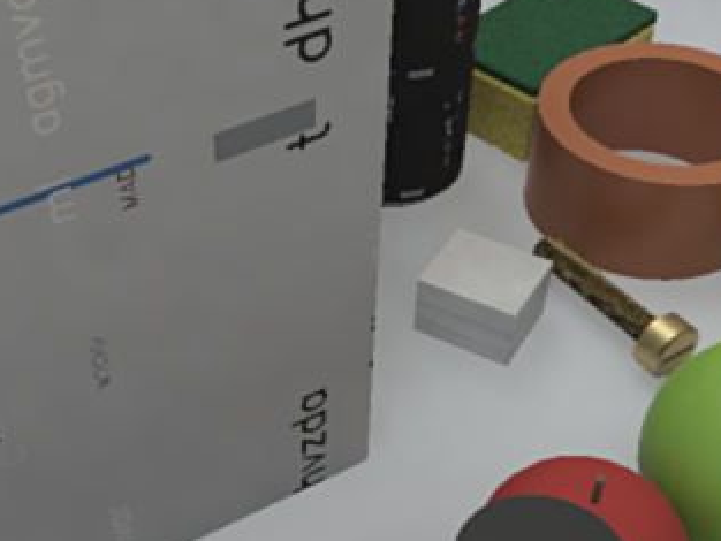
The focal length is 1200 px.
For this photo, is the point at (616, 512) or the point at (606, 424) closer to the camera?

the point at (616, 512)

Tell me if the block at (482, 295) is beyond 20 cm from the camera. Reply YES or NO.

YES

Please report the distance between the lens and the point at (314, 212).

33.3 cm

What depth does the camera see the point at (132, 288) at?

31.1 cm

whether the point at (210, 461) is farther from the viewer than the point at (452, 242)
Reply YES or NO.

NO

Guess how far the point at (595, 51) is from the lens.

53.7 cm

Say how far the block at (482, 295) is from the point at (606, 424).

6.5 cm

